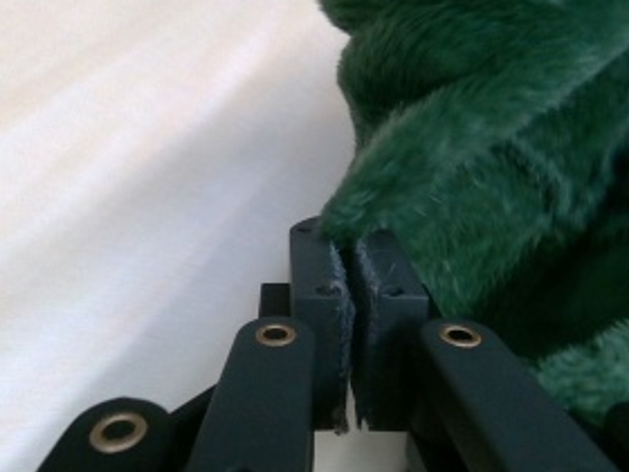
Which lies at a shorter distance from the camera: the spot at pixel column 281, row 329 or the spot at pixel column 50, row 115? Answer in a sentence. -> Of the spot at pixel column 281, row 329 and the spot at pixel column 50, row 115, the camera is closer to the spot at pixel column 281, row 329.
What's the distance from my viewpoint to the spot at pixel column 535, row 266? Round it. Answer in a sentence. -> From the lens, the spot at pixel column 535, row 266 is about 12 centimetres away.
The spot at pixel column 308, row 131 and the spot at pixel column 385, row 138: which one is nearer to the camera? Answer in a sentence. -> The spot at pixel column 308, row 131 and the spot at pixel column 385, row 138 differ in depth, and the closer of them is the spot at pixel column 385, row 138.
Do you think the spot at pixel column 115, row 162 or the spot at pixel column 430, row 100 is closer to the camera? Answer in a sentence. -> Out of the spot at pixel column 115, row 162 and the spot at pixel column 430, row 100, closest to the camera is the spot at pixel column 430, row 100.
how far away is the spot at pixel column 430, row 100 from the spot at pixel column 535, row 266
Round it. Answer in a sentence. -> The straight-line distance between the spot at pixel column 535, row 266 and the spot at pixel column 430, row 100 is 5 centimetres.
